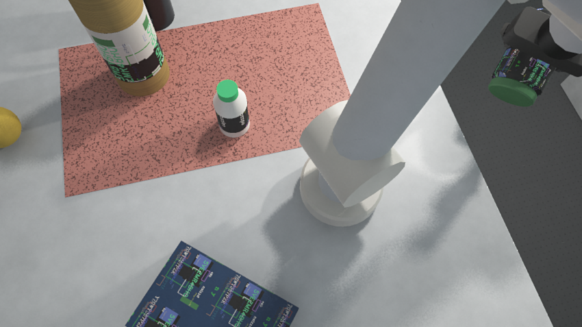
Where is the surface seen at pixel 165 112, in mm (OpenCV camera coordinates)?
(-204, -83, 725)

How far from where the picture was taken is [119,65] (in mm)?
660

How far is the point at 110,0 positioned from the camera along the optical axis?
55.0 centimetres

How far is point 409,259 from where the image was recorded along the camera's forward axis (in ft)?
2.09

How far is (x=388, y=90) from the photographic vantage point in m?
0.42

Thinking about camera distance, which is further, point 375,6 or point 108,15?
point 375,6

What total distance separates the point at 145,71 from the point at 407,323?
1.738ft

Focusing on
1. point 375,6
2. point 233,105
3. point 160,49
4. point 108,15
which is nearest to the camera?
point 108,15

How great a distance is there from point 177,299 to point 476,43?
162.6cm

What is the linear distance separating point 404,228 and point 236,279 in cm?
25.5

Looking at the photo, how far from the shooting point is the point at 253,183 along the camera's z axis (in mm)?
679

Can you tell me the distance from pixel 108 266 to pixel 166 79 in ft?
1.03

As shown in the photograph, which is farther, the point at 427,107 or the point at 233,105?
the point at 427,107

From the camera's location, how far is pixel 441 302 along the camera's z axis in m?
0.61

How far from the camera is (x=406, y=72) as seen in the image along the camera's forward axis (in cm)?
39.4

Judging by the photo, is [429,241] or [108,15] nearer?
[108,15]

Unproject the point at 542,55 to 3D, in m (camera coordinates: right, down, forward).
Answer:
(0.344, -0.148, 0.609)

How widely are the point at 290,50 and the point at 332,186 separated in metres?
0.33

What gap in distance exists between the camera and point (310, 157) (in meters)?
0.56

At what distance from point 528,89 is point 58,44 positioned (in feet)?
2.52

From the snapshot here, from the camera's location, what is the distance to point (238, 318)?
22.69 inches

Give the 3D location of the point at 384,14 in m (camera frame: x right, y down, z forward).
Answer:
(0.172, -0.273, 0.817)

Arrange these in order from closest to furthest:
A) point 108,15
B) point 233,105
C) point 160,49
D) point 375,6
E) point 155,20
point 108,15
point 233,105
point 160,49
point 155,20
point 375,6
